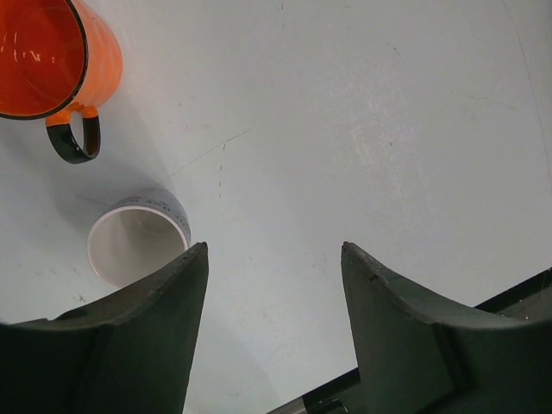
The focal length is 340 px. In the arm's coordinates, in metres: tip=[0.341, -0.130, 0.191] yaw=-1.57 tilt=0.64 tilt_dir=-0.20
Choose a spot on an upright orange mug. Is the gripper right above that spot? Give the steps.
Upright orange mug: pixel (39, 56)
Spot straight below the gripper: (250, 180)
Gap right in the image ≈ -0.163 m
Gap up in the image ≈ 0.107 m
Image right, in the arm's axes = (cos(yaw), sin(yaw)) = (cos(-1.57), sin(-1.57)) = (0.001, -1.000)
Image up, in the arm's axes = (-sin(yaw), cos(yaw)) = (1.000, 0.001)
Move = gap right * image right + gap up * image up = -0.163 * (0.001, -1.000) + 0.107 * (1.000, 0.001) = (0.107, 0.163) m
New position = tip + move = (0.341, -0.130) + (0.107, 0.163) = (0.448, 0.033) m
Distance to move = sqrt(0.107^2 + 0.163^2) = 0.195 m
Lined up (within 0.02 m)? 0.195 >= 0.02, so no
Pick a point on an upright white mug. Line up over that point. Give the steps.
Upright white mug: pixel (138, 241)
Spot straight below the gripper: (250, 180)
Gap right in the image ≈ -0.102 m
Gap up in the image ≈ -0.046 m
Image right, in the arm's axes = (cos(yaw), sin(yaw)) = (cos(-1.57), sin(-1.57)) = (0.001, -1.000)
Image up, in the arm's axes = (-sin(yaw), cos(yaw)) = (1.000, 0.001)
Move = gap right * image right + gap up * image up = -0.102 * (0.001, -1.000) + (-0.046) * (1.000, 0.001) = (-0.046, 0.102) m
New position = tip + move = (0.341, -0.130) + (-0.046, 0.102) = (0.295, -0.028) m
Distance to move = sqrt((-0.046)^2 + 0.102^2) = 0.112 m
Lined up already (within 0.02 m)? 0.112 >= 0.02, so no
